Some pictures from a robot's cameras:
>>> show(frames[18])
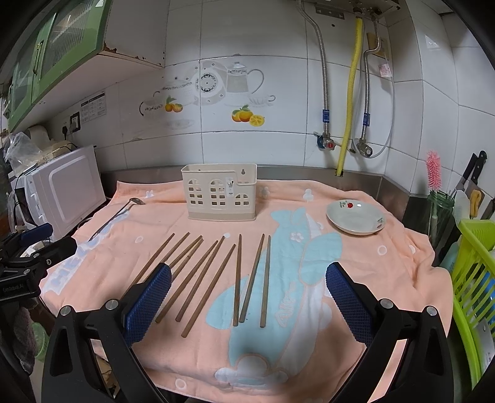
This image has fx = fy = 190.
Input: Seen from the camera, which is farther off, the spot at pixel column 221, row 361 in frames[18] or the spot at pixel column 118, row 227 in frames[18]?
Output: The spot at pixel column 118, row 227 in frames[18].
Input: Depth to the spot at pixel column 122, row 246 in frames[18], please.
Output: 16.0 in.
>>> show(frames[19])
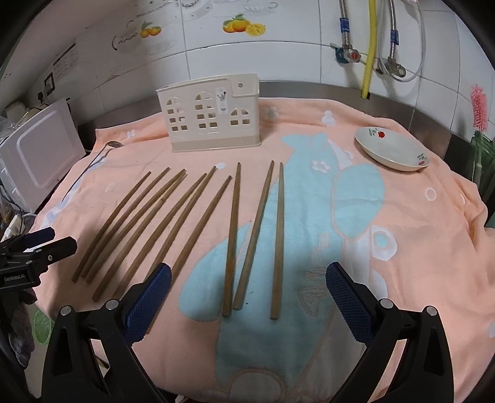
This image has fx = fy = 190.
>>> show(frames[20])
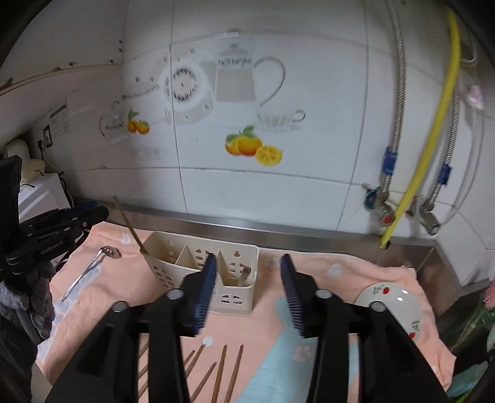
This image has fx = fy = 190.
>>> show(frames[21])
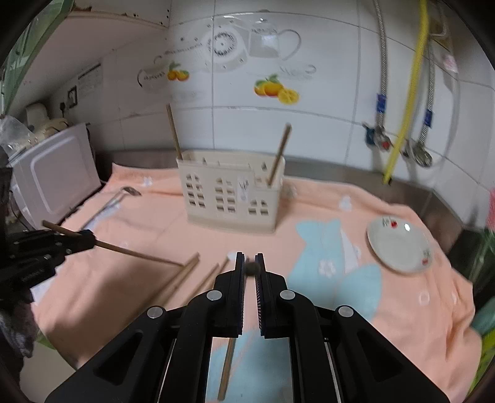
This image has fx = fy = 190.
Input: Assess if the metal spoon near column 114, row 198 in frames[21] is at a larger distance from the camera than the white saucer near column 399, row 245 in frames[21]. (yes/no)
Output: Yes.
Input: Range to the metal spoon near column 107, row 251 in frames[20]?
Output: 16.1 in.
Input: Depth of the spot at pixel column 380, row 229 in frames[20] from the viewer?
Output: 13.5 in.
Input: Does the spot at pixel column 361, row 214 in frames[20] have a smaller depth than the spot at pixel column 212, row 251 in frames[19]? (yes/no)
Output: No.
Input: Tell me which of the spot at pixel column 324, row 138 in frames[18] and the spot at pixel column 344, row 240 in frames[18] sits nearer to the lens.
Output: The spot at pixel column 344, row 240 in frames[18].
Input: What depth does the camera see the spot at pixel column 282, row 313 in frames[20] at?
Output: 13.3 in.
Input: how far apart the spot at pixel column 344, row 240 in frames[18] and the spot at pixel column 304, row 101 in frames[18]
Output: 16.2 in.
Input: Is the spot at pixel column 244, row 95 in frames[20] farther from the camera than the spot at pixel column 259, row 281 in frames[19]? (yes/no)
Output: Yes.
